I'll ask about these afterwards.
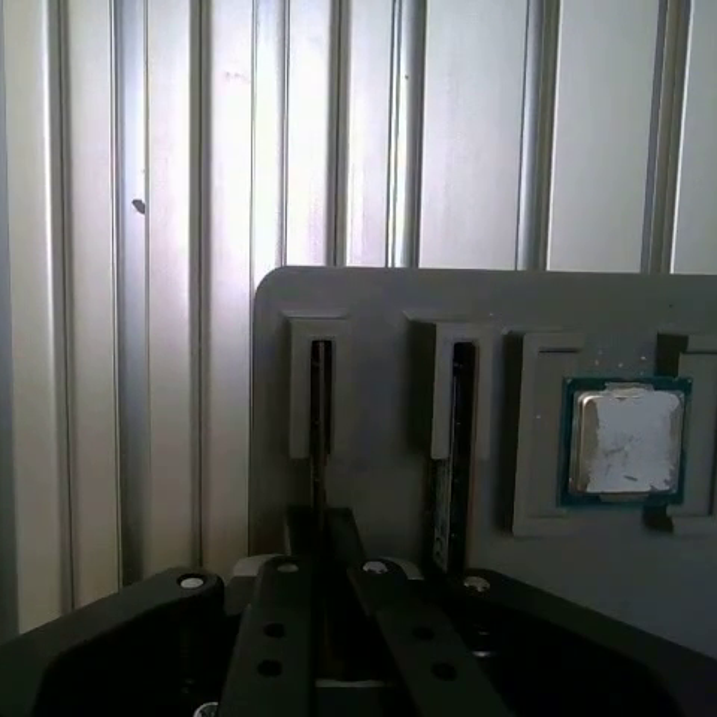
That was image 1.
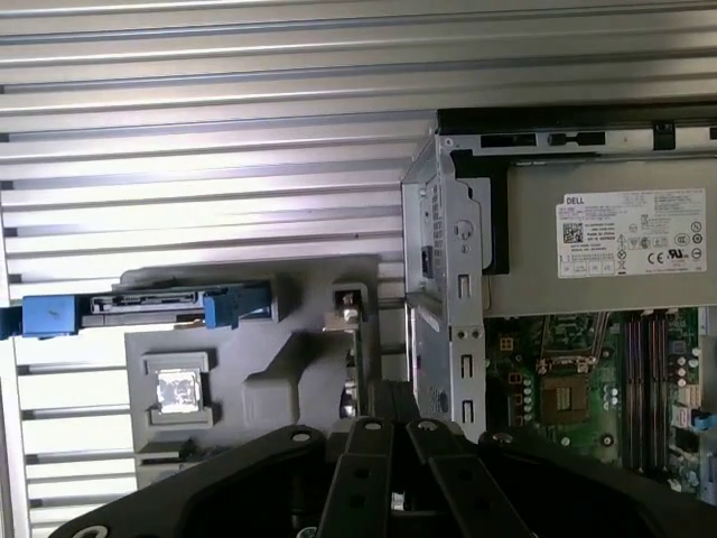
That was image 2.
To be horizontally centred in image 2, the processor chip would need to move right.
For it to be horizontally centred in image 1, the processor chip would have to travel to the left.
